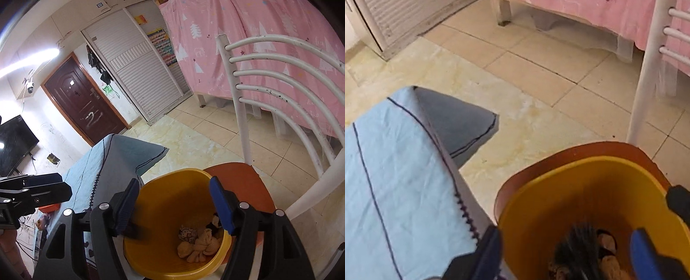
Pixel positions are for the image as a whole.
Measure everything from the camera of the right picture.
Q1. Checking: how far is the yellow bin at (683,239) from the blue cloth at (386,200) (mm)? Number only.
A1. 323

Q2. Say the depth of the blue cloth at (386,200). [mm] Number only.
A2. 228

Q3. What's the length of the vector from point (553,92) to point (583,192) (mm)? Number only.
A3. 969

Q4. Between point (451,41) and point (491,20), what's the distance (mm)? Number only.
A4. 308

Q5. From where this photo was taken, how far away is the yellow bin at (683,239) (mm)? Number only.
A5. 257

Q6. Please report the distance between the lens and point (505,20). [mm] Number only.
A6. 1727

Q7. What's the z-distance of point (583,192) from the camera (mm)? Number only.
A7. 382

